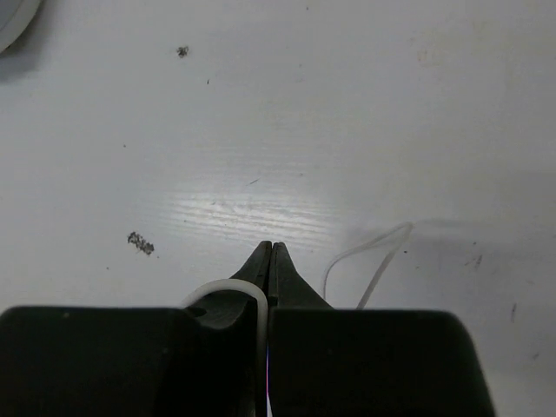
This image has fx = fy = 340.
Depth of pixel (x=333, y=313) from the viewer? Answer: Approximately 34 mm.
Compared with pixel (x=72, y=272), is pixel (x=43, y=376) closer to the camera? Yes or no? Answer: yes
Distance of pixel (x=52, y=76) from the lens? Answer: Roughly 328 mm.
